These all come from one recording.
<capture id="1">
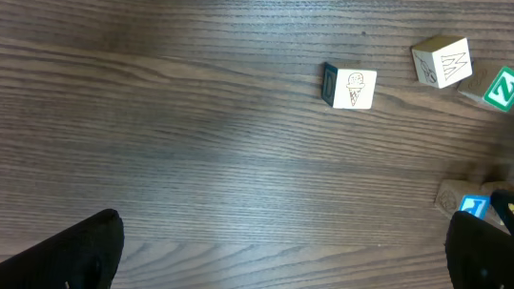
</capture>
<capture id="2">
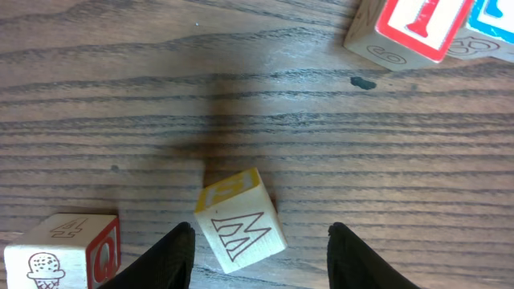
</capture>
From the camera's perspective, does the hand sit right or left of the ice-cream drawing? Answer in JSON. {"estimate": "right"}
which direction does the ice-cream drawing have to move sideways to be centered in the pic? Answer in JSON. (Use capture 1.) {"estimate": "left"}
